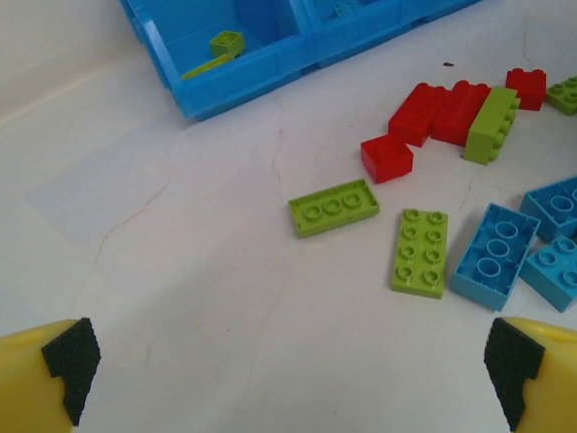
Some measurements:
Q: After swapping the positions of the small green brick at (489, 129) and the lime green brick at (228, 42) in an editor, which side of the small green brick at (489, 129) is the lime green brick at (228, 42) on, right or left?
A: right
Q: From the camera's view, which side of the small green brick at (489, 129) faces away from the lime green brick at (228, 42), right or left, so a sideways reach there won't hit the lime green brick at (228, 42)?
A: right
